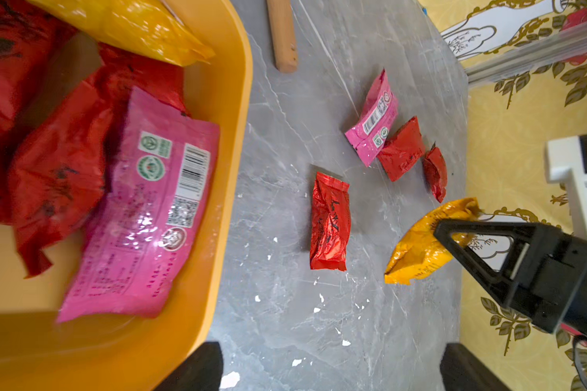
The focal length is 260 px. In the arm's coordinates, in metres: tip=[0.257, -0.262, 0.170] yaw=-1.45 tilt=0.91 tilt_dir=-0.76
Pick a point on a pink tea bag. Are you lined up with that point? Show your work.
Pink tea bag: at (144, 208)
Spot straight below the gripper: (217, 302)
Gap right in the picture: about -0.037 m
Gap up in the picture: about 0.054 m
Picture right, in the arm's axes = (cos(yaw), sin(yaw)) = (cos(-1.45), sin(-1.45)) = (0.121, -0.993)
Picture up, in the arm's axes = (-sin(yaw), cos(yaw)) = (0.993, 0.121)
Move = gap right * picture right + gap up * picture up = -0.037 * (0.121, -0.993) + 0.054 * (0.993, 0.121) = (0.049, 0.043) m
New position = tip + move = (0.257, -0.262) + (0.049, 0.043) = (0.306, -0.219) m
Distance to move = sqrt(0.049^2 + 0.043^2) = 0.065 m
Lined up (within 0.02 m)? 0.065 >= 0.02, so no
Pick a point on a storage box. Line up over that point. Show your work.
Storage box: at (234, 102)
Spot straight below the gripper: (217, 302)
Gap right in the picture: about 0.012 m
Gap up in the picture: about 0.126 m
Picture right, in the arm's axes = (cos(yaw), sin(yaw)) = (cos(-1.45), sin(-1.45)) = (0.121, -0.993)
Picture up, in the arm's axes = (-sin(yaw), cos(yaw)) = (0.993, 0.121)
Move = gap right * picture right + gap up * picture up = 0.012 * (0.121, -0.993) + 0.126 * (0.993, 0.121) = (0.127, 0.003) m
New position = tip + move = (0.257, -0.262) + (0.127, 0.003) = (0.384, -0.259) m
Distance to move = sqrt(0.127^2 + 0.003^2) = 0.127 m
Already lined up (within 0.02 m)? 0.127 >= 0.02, so no
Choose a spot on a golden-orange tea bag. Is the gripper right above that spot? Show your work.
Golden-orange tea bag: at (119, 16)
Spot straight below the gripper: (217, 302)
Gap right in the picture: about -0.053 m
Gap up in the picture: about 0.149 m
Picture right, in the arm's axes = (cos(yaw), sin(yaw)) = (cos(-1.45), sin(-1.45)) = (0.121, -0.993)
Picture up, in the arm's axes = (-sin(yaw), cos(yaw)) = (0.993, 0.121)
Move = gap right * picture right + gap up * picture up = -0.053 * (0.121, -0.993) + 0.149 * (0.993, 0.121) = (0.142, 0.071) m
New position = tip + move = (0.257, -0.262) + (0.142, 0.071) = (0.399, -0.191) m
Distance to move = sqrt(0.142^2 + 0.071^2) = 0.159 m
Lined up (within 0.02 m)? 0.159 >= 0.02, so no
